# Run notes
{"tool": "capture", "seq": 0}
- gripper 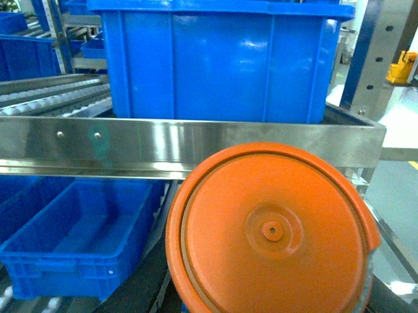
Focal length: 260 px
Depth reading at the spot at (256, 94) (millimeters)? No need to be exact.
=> 378
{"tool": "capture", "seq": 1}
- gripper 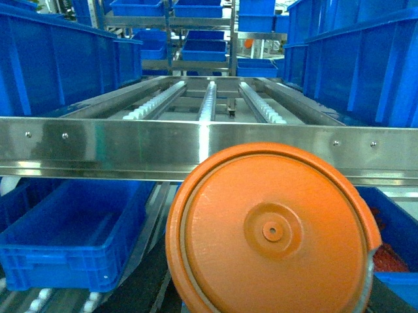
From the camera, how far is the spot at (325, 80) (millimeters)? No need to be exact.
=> 646
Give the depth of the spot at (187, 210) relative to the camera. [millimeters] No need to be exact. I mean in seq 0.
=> 65
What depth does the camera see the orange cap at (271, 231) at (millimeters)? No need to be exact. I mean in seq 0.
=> 64
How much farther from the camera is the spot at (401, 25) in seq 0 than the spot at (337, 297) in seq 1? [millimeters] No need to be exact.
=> 372
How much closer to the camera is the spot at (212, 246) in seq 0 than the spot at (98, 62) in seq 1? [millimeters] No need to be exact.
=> 619
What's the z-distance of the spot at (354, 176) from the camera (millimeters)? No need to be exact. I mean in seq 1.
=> 418
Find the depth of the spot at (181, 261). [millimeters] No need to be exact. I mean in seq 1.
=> 62
